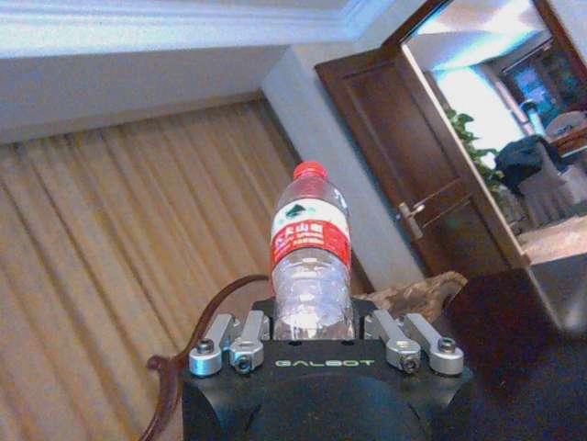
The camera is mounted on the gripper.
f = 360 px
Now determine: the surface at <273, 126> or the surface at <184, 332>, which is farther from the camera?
The surface at <273, 126>, it's more distant.
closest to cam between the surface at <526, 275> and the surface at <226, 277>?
The surface at <526, 275> is closer to the camera.
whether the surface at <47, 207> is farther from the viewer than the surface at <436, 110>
Nope
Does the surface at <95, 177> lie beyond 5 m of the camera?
Nope
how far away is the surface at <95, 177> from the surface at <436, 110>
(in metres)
About 2.36 m.
